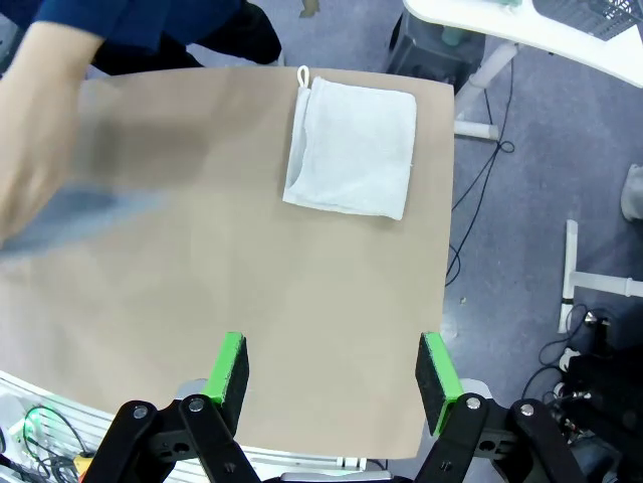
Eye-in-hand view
Q1. From where this photo was taken, how far away is point (272, 230) (cm)?
A1. 51.5 centimeters

Q2. distance from camera to point (420, 33) (cm)?
A2. 96.4 centimeters

Q3. Checking: how far is point (503, 331) from my camera right now (cm)?
A3. 139.0 centimeters

Q4. What's the depth to point (504, 25) (cm)?
A4. 51.1 centimeters

Q5. please estimate depth for point (377, 353)
Answer in cm.
A5. 51.3 centimeters

Q6. depth of point (187, 355)
Answer in cm.
A6. 52.1 centimeters

Q7. Determine the distance from point (377, 353) to point (303, 432). Answer in cm.
A7. 17.1 centimeters

